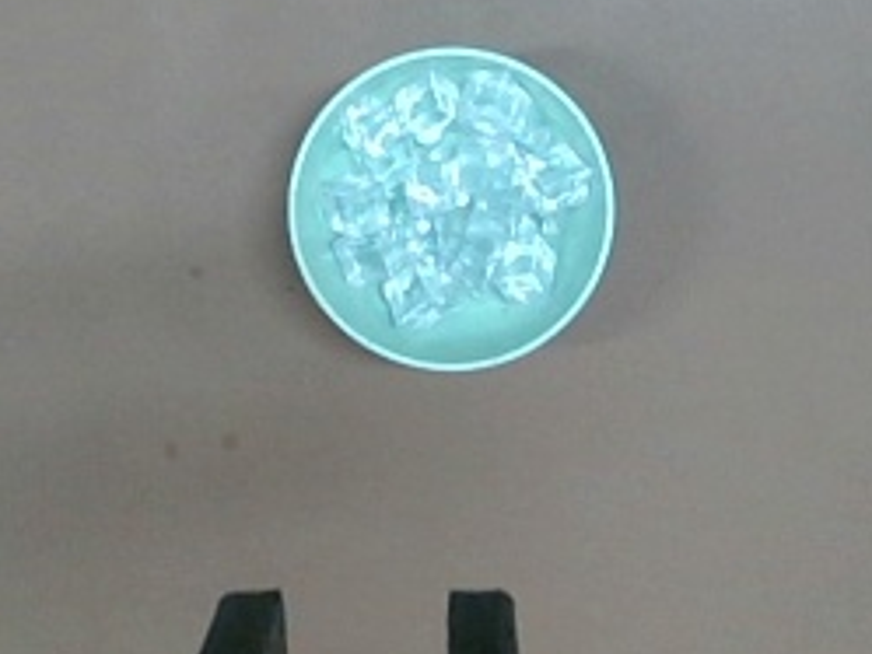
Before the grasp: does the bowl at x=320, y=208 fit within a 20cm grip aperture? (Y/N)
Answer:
Y
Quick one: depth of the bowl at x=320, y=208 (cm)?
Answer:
57.5cm
